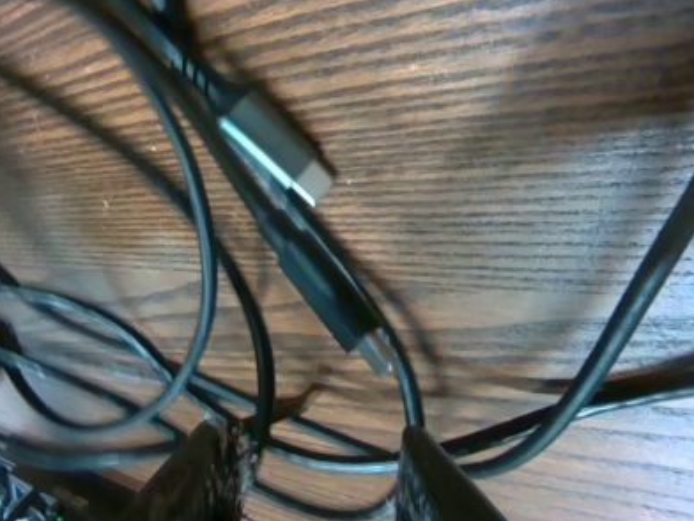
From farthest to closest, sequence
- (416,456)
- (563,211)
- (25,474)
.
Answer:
(25,474) → (563,211) → (416,456)

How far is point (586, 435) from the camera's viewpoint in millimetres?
146

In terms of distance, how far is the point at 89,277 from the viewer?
0.234m

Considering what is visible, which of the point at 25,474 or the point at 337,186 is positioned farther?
the point at 25,474

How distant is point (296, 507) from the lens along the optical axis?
0.876ft

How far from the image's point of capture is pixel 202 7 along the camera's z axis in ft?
0.399

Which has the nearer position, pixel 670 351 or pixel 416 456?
pixel 416 456

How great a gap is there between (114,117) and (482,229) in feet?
0.354

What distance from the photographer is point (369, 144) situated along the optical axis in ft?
0.404

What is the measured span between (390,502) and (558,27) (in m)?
0.182

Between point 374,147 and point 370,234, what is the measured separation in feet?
0.080

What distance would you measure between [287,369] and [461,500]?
133 millimetres

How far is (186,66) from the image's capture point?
13.0 cm

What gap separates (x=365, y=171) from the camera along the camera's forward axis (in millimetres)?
128

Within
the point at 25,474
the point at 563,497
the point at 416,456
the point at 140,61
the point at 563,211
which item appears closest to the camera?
the point at 416,456

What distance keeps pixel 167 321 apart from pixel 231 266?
6.2 cm

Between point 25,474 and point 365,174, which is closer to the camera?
point 365,174

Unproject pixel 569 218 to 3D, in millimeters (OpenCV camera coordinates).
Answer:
(42, -8, 111)

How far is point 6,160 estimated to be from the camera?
208mm

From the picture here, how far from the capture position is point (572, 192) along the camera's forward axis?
10.7 cm

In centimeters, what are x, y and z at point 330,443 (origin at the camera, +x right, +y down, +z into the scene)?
(-0.6, 6.8, 21.6)

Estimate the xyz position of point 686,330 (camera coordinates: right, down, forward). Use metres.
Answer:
(0.066, 0.014, 0.114)

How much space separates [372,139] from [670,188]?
0.184 ft
